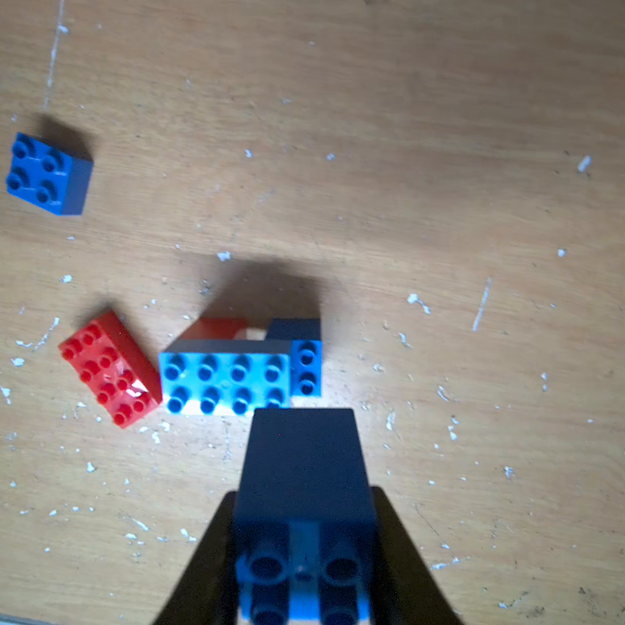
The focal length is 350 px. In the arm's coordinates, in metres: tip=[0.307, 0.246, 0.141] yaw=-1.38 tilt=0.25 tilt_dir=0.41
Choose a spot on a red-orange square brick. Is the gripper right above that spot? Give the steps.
Red-orange square brick: pixel (219, 327)
Where the gripper would land: (293, 510)
Offset right in the image ≈ -0.052 m
Offset up in the image ≈ 0.015 m
Image right, in the arm's axes = (cos(yaw), sin(yaw)) = (cos(-1.38), sin(-1.38)) = (0.190, -0.982)
Image up, in the arm's axes = (-sin(yaw), cos(yaw)) = (0.982, 0.190)
Move = offset right × image right + offset up × image up = -0.052 × (0.190, -0.982) + 0.015 × (0.982, 0.190) = (0.005, 0.054) m
Target = tip + move = (0.307, 0.246) + (0.005, 0.054) = (0.312, 0.300) m
Length of the move = √(0.005² + 0.054²) = 0.054 m
Lined up (within 0.02 m)? 0.054 ≥ 0.02, so no
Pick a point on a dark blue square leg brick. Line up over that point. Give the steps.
Dark blue square leg brick: pixel (306, 371)
Where the gripper would land: (293, 510)
Offset right in the image ≈ 0.001 m
Offset up in the image ≈ 0.000 m
Image right, in the arm's axes = (cos(yaw), sin(yaw)) = (cos(-1.38), sin(-1.38)) = (0.190, -0.982)
Image up, in the arm's axes = (-sin(yaw), cos(yaw)) = (0.982, 0.190)
Move = offset right × image right + offset up × image up = 0.001 × (0.190, -0.982) + 0.000 × (0.982, 0.190) = (0.000, -0.001) m
Target = tip + move = (0.307, 0.246) + (0.000, -0.001) = (0.307, 0.245) m
Length of the move = √(0.000² + (-0.001)²) = 0.001 m
Lined up before the move (within 0.02 m)? 0.001 < 0.02, so yes
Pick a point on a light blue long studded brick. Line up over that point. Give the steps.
Light blue long studded brick: pixel (227, 378)
Where the gripper would land: (293, 510)
Offset right in the image ≈ -0.037 m
Offset up in the image ≈ 0.003 m
Image right, in the arm's axes = (cos(yaw), sin(yaw)) = (cos(-1.38), sin(-1.38)) = (0.190, -0.982)
Image up, in the arm's axes = (-sin(yaw), cos(yaw)) = (0.982, 0.190)
Move = offset right × image right + offset up × image up = -0.037 × (0.190, -0.982) + 0.003 × (0.982, 0.190) = (-0.004, 0.037) m
Target = tip + move = (0.307, 0.246) + (-0.004, 0.037) = (0.303, 0.283) m
Length of the move = √((-0.004)² + 0.037²) = 0.037 m
Lined up before the move (within 0.02 m)? 0.037 ≥ 0.02, so no
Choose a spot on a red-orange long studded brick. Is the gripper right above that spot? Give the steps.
Red-orange long studded brick: pixel (109, 368)
Where the gripper would land: (293, 510)
Offset right in the image ≈ -0.119 m
Offset up in the image ≈ -0.009 m, after correcting for the viewing angle (in raw pixels, the point is above the landing spot)
Image right, in the arm's axes = (cos(yaw), sin(yaw)) = (cos(-1.38), sin(-1.38)) = (0.190, -0.982)
Image up, in the arm's axes = (-sin(yaw), cos(yaw)) = (0.982, 0.190)
Move = offset right × image right + offset up × image up = -0.119 × (0.190, -0.982) + (-0.009) × (0.982, 0.190) = (-0.031, 0.115) m
Target = tip + move = (0.307, 0.246) + (-0.031, 0.115) = (0.276, 0.361) m
Length of the move = √((-0.031)² + 0.115²) = 0.119 m
Lined up (within 0.02 m)? 0.119 ≥ 0.02, so no
